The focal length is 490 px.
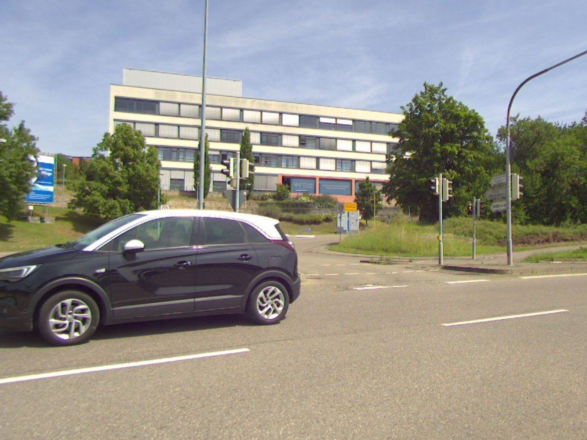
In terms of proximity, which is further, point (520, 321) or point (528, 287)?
point (528, 287)

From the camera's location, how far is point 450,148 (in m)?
40.7

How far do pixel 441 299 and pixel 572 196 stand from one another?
120 feet

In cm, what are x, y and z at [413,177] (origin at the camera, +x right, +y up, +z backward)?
(1030, 347, -4190)

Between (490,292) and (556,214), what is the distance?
37485 mm

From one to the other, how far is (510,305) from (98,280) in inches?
267

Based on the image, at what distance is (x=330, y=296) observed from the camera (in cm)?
924

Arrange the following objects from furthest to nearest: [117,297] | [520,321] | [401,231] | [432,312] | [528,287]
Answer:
[401,231]
[528,287]
[432,312]
[520,321]
[117,297]

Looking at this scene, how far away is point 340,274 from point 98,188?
3572 cm

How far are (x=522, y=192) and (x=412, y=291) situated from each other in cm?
3654

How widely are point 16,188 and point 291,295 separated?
35140mm

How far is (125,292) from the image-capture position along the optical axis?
5954 mm

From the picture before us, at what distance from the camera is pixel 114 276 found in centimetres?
590

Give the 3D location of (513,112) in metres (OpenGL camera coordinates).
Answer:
(19.11, 8.97, -42.28)

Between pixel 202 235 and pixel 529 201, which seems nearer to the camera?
pixel 202 235

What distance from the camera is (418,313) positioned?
7798 mm

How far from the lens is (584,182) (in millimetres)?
41952

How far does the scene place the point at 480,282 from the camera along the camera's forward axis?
11.8 meters

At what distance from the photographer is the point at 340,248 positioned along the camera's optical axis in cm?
3456

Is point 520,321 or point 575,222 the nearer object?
point 520,321

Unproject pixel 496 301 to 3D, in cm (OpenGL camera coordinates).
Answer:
(376, -143, -902)

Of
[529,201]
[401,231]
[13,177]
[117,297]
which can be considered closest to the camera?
[117,297]

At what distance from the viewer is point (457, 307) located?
27.2 ft
